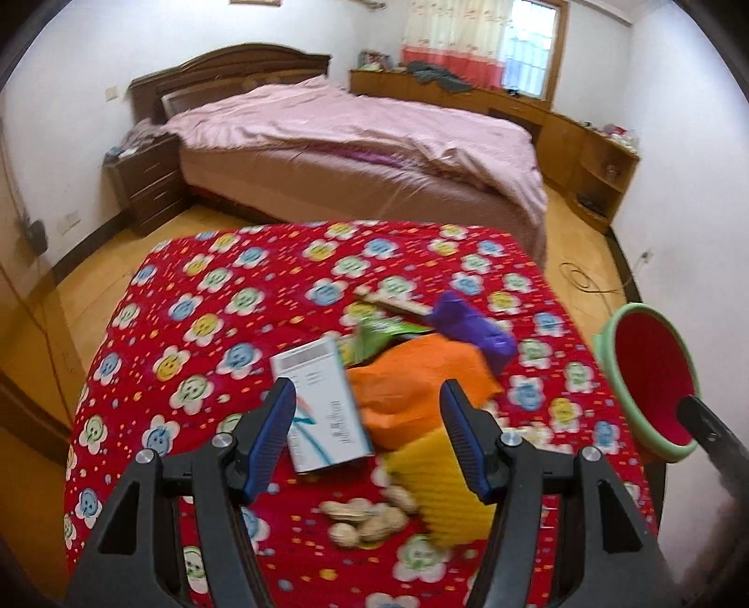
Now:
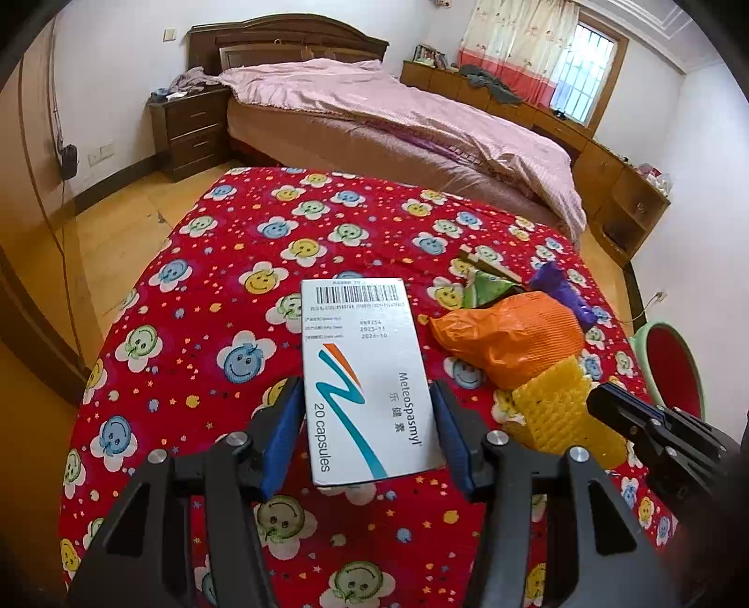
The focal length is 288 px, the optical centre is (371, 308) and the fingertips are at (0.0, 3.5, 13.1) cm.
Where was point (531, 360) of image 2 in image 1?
[410, 422]
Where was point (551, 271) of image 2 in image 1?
[449, 306]
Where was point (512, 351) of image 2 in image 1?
[390, 413]
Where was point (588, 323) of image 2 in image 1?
[504, 355]
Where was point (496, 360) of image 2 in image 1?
[374, 425]
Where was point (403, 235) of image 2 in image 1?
[298, 288]
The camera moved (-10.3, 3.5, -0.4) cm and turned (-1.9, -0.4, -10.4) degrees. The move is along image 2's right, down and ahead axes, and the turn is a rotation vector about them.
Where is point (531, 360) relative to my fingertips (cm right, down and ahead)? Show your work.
Same point in image 1: (410, 422)
Lens distortion: too large to triangulate
Estimated depth ~ 18.4 cm
Right of the camera ~ 11.7 cm
Down from the camera ~ 3.8 cm
Offset = (right, down, depth) - fingertips = (11.7, 3.8, 18.4) - (0.0, 3.5, 13.1) = (11.7, 0.3, 5.3) cm
Between the fingers? no
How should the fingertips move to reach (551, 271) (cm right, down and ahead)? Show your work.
Same point in image 1: (449, 306)
Lens distortion: too large to triangulate
Estimated depth ~ 22.6 cm
Right of the camera ~ 16.6 cm
Down from the camera ~ -3.4 cm
Offset = (right, down, depth) - fingertips = (16.6, -3.4, 22.6) - (0.0, 3.5, 13.1) = (16.6, -6.9, 9.5) cm
Between the fingers? no
